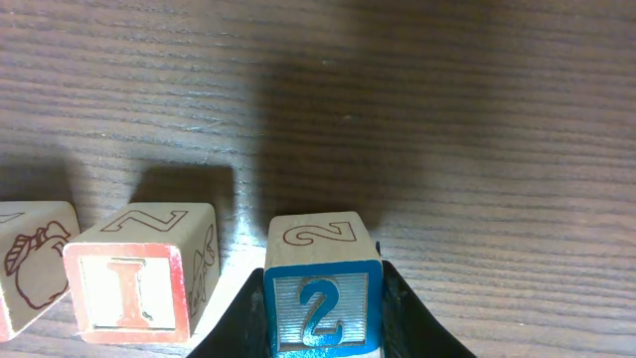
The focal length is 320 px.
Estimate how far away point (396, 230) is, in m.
0.112
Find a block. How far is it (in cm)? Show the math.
Pixel: (323, 263)
Edge pixels: (264, 284), (381, 284)
Size in pixels = 381 - 264 = 117 px
True size ≈ 2.9 cm
Depth = focal length × true size / size in pixels = 320 × 2.9 / 117 = 7.9 cm
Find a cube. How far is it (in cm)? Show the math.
Pixel: (38, 223)
Edge pixels: (39, 202), (39, 314)
Size in pixels = 314 - 202 = 112 px
True size ≈ 3.4 cm
Depth = focal length × true size / size in pixels = 320 × 3.4 / 112 = 9.7 cm
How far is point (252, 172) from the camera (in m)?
0.107
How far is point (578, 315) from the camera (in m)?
0.122
